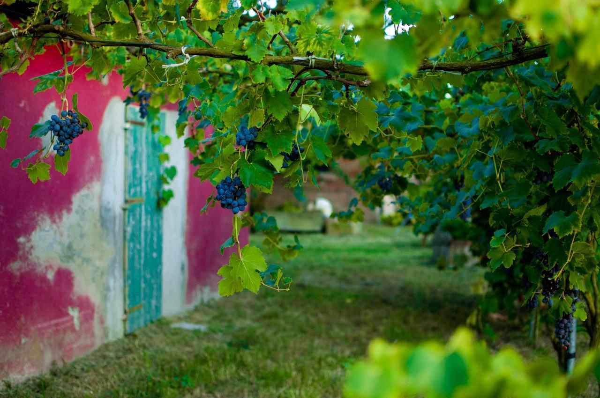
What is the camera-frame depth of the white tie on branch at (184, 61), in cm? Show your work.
Edge pixels: (163, 68), (187, 46)
Actual size across the view ≈ 11.1 cm
Apparent size = sqrt((187 - 163)^2 + (68 - 46)^2) = 33 px
Focal length ≈ 500 px
Depth = focal length * actual size / apparent size = 500 * 11.1 / 33 = 168.2 cm
